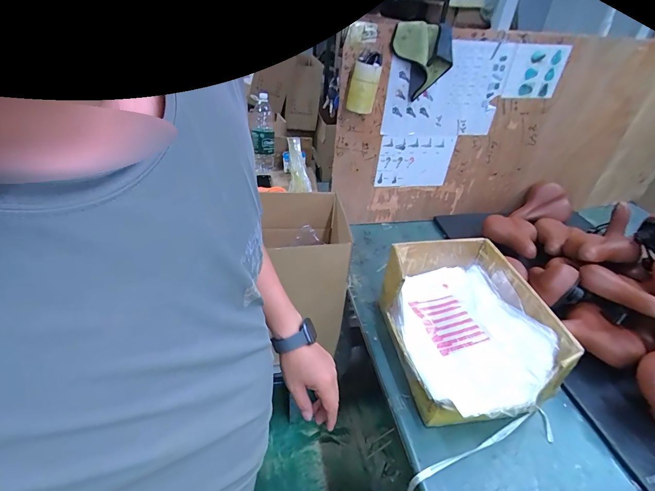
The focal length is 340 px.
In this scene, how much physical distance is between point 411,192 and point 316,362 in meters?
0.951

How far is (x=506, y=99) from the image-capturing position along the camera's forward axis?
1.224 metres

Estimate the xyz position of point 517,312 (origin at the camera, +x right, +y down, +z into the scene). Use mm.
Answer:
(466, 165, 839)

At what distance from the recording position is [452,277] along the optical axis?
39.84 inches

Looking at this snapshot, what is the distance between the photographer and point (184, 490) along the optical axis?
0.898 feet

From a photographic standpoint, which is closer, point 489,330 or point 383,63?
point 489,330

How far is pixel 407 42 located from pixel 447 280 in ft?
2.371

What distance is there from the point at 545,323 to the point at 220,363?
748 mm

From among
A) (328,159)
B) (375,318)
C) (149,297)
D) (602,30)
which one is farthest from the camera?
(328,159)

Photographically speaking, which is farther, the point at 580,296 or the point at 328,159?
the point at 328,159

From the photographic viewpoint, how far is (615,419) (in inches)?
31.07

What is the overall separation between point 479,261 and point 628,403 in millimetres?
461

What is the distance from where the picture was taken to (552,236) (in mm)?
1166

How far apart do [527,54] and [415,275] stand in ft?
2.772

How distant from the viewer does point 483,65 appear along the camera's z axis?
114.5 centimetres

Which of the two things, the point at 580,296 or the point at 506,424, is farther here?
the point at 580,296

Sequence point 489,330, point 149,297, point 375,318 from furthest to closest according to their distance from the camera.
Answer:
point 375,318
point 489,330
point 149,297

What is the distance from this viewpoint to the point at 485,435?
749 millimetres

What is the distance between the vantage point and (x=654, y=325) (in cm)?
79.2

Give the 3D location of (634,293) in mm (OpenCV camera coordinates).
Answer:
(733, 115, 818)

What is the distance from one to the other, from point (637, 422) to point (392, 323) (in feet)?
1.926

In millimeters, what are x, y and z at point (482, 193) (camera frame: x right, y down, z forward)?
(618, -206, 1365)

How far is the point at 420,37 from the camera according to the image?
40.70 inches
